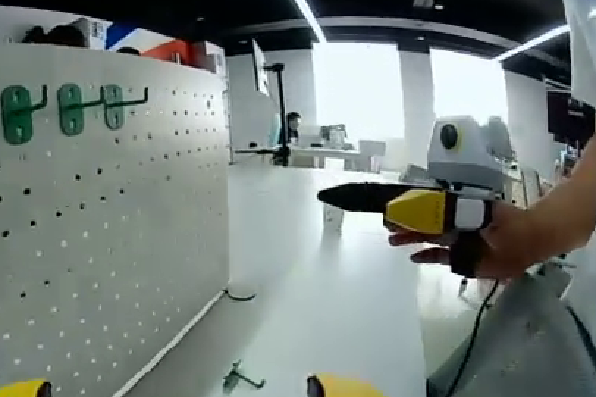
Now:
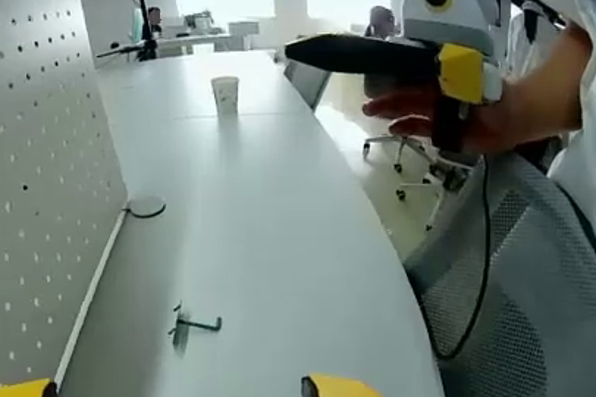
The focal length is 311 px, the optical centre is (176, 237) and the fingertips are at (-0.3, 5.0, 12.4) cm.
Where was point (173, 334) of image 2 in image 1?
[226, 381]
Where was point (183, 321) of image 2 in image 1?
[237, 374]
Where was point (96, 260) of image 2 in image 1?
[184, 322]
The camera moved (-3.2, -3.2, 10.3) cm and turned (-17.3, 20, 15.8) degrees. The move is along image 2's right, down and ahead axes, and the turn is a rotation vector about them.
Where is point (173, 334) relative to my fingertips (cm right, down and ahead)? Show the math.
Match in image 1: (226, 381)
Lens distortion: too large to triangulate
Depth by eye ≈ 27.2 cm
Right of the camera ≈ -0.2 cm
Down from the camera ≈ 8.8 cm
Offset = (right, down, depth) − fingertips = (-0.2, 8.8, 27.2) − (-0.3, 5.0, 12.4) = (0.1, 3.8, 14.8) cm
Would closing now pinch that exact spot? no
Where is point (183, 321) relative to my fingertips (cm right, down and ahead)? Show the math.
Match in image 1: (237, 374)
Lens distortion: too large to triangulate
Depth by eye ≈ 28.0 cm
Right of the camera ≈ 0.6 cm
Down from the camera ≈ 7.8 cm
Offset = (right, down, depth) − fingertips = (0.6, 7.8, 28.0) − (-0.3, 5.0, 12.4) = (0.9, 2.8, 15.6) cm
Would closing now pinch that exact spot? no
